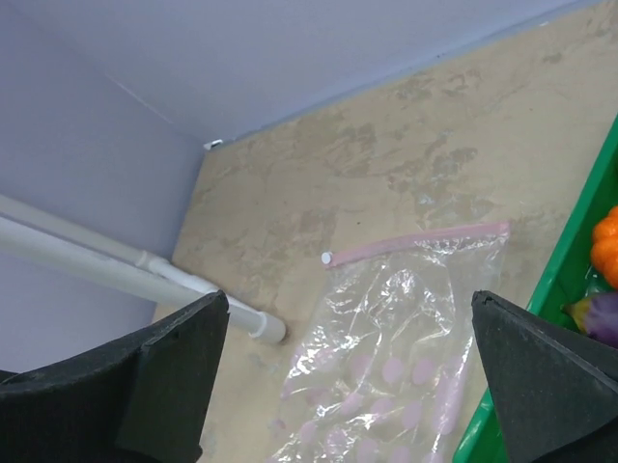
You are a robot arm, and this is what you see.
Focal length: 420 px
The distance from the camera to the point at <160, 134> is 36.1 in.
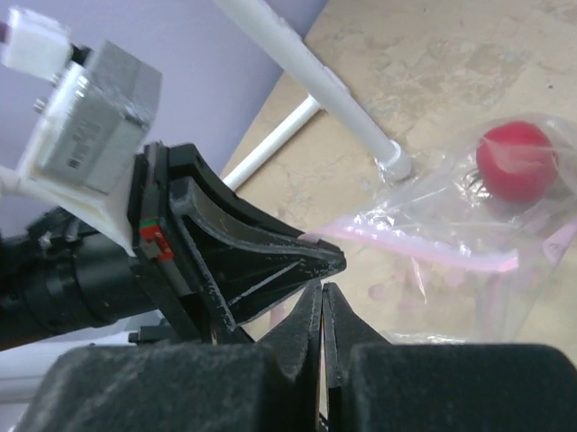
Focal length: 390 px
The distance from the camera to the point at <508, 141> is 13.1 in.
